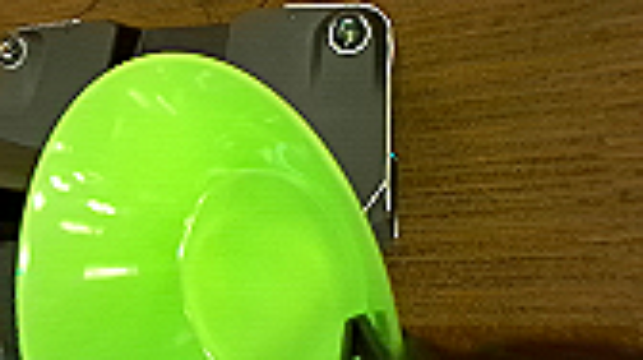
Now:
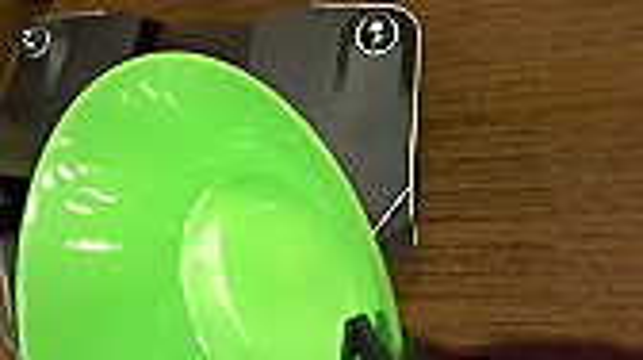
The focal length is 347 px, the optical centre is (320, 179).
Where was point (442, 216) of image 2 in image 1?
[426, 210]
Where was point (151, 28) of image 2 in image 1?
[128, 34]
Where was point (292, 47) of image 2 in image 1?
[267, 49]
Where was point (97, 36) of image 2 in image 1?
[74, 44]
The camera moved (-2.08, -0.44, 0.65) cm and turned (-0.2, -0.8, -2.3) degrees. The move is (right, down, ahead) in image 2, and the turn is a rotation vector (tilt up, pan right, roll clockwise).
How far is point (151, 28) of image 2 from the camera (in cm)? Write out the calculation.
Match in image 1: (128, 34)
Lens distortion: small
Without the rotation = (128, 34) rotated by (0.2, 0.8, 2.3) degrees = (140, 26)
Parallax in x = 140 - 151 = -11 px
Pixels from centre = 140 - 320 = -180 px
Depth = (focal length * move right - pixels from centre * move ahead) / parallax = (347 * (-2.08) - (-180) * 0.65) / (-11) = (-721.76 - (-117)) / (-11) = -604.76 / (-11) = 55.0 cm
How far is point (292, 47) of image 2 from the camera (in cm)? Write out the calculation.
Match in image 1: (267, 49)
Lens distortion: small
Without the rotation = (267, 49) rotated by (0.2, 0.8, 2.3) degrees = (277, 46)
Parallax in x = 277 - 292 = -15 px
Pixels from centre = 277 - 320 = -43 px
Depth = (focal length * move right - pixels from centre * move ahead) / parallax = (347 * (-2.08) - (-43) * 0.65) / (-15) = (-721.76 - (-27.95)) / (-15) = -693.81 / (-15) = 46.3 cm
